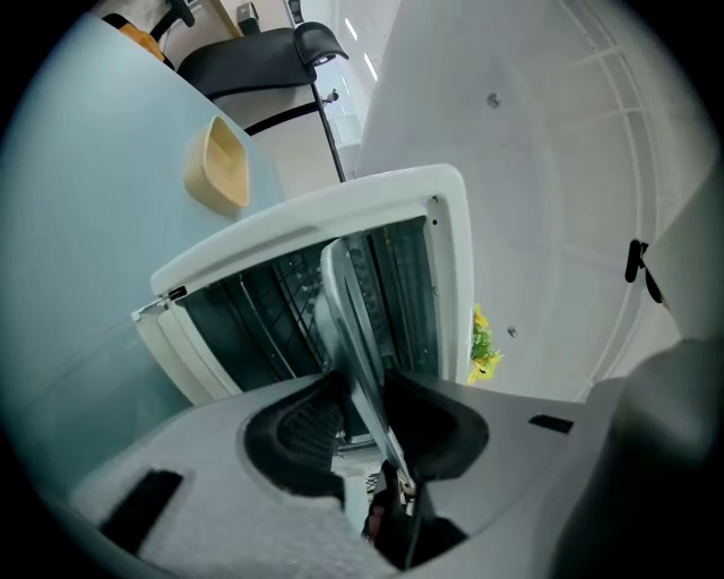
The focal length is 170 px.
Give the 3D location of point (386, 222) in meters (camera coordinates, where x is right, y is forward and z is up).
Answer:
(0.014, 0.096, 0.037)

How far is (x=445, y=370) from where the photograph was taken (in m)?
0.140

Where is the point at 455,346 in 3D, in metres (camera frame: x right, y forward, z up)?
(0.075, 0.123, -0.049)

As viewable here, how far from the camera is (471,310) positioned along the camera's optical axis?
0.114 meters

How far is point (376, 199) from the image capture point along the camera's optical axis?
0.087 m

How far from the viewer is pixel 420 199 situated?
89mm

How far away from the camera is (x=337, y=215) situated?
0.089 metres

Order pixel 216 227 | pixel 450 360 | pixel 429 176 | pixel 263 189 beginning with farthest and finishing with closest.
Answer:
pixel 263 189
pixel 216 227
pixel 450 360
pixel 429 176

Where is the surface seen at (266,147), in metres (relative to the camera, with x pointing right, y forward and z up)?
(-0.384, 0.521, 0.558)

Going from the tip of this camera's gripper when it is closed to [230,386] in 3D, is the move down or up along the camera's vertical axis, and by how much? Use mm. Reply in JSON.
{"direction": "down", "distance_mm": 56}

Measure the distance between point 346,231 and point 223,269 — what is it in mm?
92

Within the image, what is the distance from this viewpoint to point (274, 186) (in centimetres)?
49.2

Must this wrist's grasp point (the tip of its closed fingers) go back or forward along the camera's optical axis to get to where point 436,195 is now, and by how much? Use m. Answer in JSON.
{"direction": "back", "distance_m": 0.023}

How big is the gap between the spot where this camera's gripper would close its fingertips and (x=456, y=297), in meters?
0.073

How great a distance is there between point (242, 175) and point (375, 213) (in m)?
0.326

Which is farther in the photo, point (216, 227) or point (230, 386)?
point (216, 227)

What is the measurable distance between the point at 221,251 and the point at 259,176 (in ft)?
1.525

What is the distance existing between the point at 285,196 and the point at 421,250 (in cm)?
66.8

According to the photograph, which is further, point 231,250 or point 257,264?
point 257,264

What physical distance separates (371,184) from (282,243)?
6.0 centimetres

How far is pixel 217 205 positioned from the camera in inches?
7.94

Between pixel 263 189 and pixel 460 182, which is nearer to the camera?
pixel 460 182

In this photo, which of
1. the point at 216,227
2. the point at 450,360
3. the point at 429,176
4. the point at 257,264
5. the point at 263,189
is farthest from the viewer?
the point at 263,189

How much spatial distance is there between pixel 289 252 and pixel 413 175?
0.307 feet

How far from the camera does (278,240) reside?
0.301 ft

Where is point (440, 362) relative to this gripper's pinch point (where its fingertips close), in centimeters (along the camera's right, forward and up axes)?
(6.4, 3.1, -1.7)

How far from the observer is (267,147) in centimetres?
52.2
